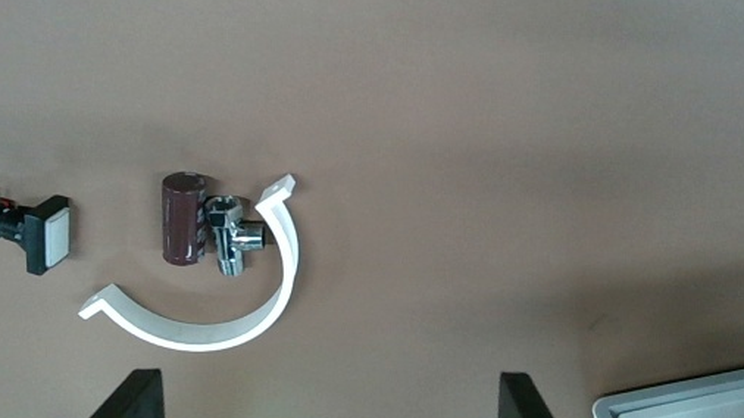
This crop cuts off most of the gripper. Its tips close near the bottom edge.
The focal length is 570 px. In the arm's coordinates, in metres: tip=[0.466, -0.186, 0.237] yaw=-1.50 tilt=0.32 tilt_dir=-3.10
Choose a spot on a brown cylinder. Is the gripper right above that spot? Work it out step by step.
Brown cylinder: at (183, 217)
Spot straight below the gripper: (353, 135)
Offset right in the image ≈ -0.117 m
Offset up in the image ≈ -0.049 m
Image right, in the arm's axes = (cos(yaw), sin(yaw)) = (cos(-1.50), sin(-1.50)) = (0.071, -0.997)
Image up, in the arm's axes = (-sin(yaw), cos(yaw)) = (0.997, 0.071)
Move = offset right × image right + offset up × image up = -0.117 × (0.071, -0.997) + (-0.049) × (0.997, 0.071) = (-0.057, 0.113) m
New position = tip + move = (0.466, -0.186) + (-0.057, 0.113) = (0.409, -0.073) m
Distance to move = √((-0.057)² + 0.113²) = 0.127 m
Lined up (within 0.02 m)? 0.127 ≥ 0.02, so no
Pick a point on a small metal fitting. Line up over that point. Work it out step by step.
Small metal fitting: at (233, 233)
Spot straight below the gripper: (353, 135)
Offset right in the image ≈ -0.086 m
Offset up in the image ≈ -0.066 m
Image right, in the arm's axes = (cos(yaw), sin(yaw)) = (cos(-1.50), sin(-1.50)) = (0.071, -0.997)
Image up, in the arm's axes = (-sin(yaw), cos(yaw)) = (0.997, 0.071)
Move = offset right × image right + offset up × image up = -0.086 × (0.071, -0.997) + (-0.066) × (0.997, 0.071) = (-0.072, 0.081) m
New position = tip + move = (0.466, -0.186) + (-0.072, 0.081) = (0.394, -0.105) m
Distance to move = √((-0.072)² + 0.081²) = 0.108 m
Already lined up (within 0.02 m)? 0.108 ≥ 0.02, so no
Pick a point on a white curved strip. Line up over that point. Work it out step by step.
White curved strip: at (208, 330)
Spot straight below the gripper: (353, 135)
Offset right in the image ≈ -0.120 m
Offset up in the image ≈ -0.160 m
Image right, in the arm's axes = (cos(yaw), sin(yaw)) = (cos(-1.50), sin(-1.50)) = (0.071, -0.997)
Image up, in the arm's axes = (-sin(yaw), cos(yaw)) = (0.997, 0.071)
Move = offset right × image right + offset up × image up = -0.120 × (0.071, -0.997) + (-0.160) × (0.997, 0.071) = (-0.168, 0.108) m
New position = tip + move = (0.466, -0.186) + (-0.168, 0.108) = (0.298, -0.078) m
Distance to move = √((-0.168)² + 0.108²) = 0.200 m
Already lined up (within 0.02 m)? 0.200 ≥ 0.02, so no
